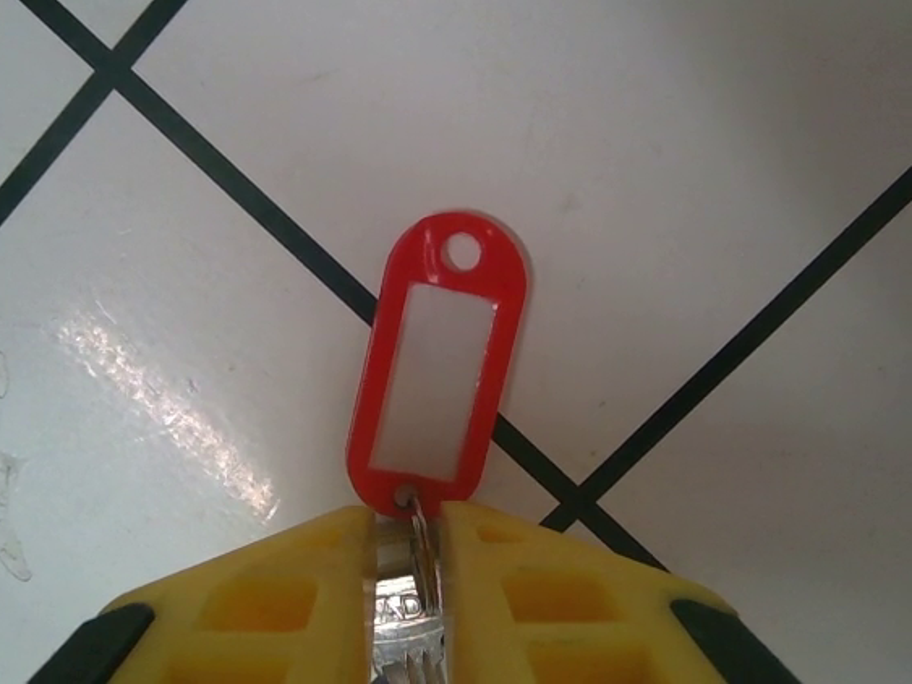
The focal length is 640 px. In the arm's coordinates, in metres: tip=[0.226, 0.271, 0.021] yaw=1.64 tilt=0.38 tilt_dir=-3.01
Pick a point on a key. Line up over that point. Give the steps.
Key: pixel (438, 359)
Where the gripper would land: (408, 507)
Error right in the picture ≈ 0.006 m
Error up in the picture ≈ 0.025 m
Picture right, in the arm's axes = (cos(yaw), sin(yaw)) = (cos(1.64), sin(1.64)) = (-0.069, 0.998)
Picture up, in the arm's axes = (-sin(yaw), cos(yaw)) = (-0.998, -0.069)
Move = error right × picture right + error up × picture up = 0.006 × (-0.069, 0.998) + 0.025 × (-0.998, -0.069) = (-0.025, 0.004) m
Target = tip + move = (0.226, 0.271) + (-0.025, 0.004) = (0.201, 0.275) m
Distance to move = √((-0.025)² + 0.004²) = 0.025 m
Lined up before the move (within 0.02 m)? 0.025 ≥ 0.02, so no
